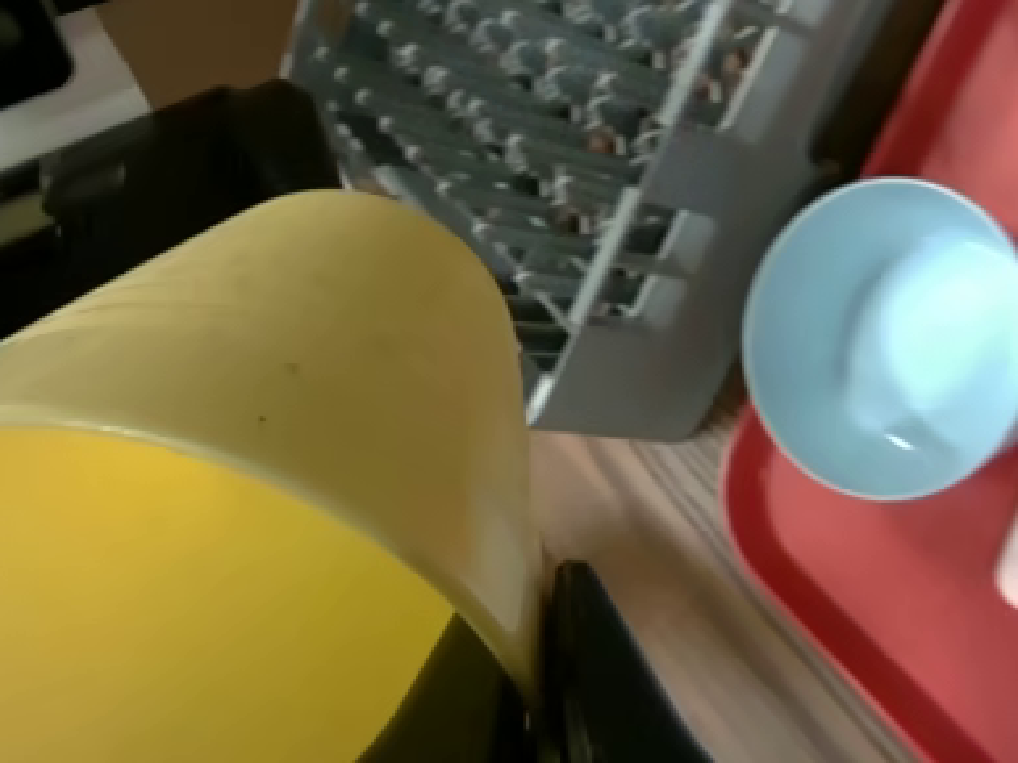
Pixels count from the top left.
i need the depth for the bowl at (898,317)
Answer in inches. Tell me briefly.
The range from the camera to the bowl at (898,317) is 14.1 in.
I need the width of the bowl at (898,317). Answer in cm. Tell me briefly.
The real width of the bowl at (898,317) is roughly 11.6 cm.
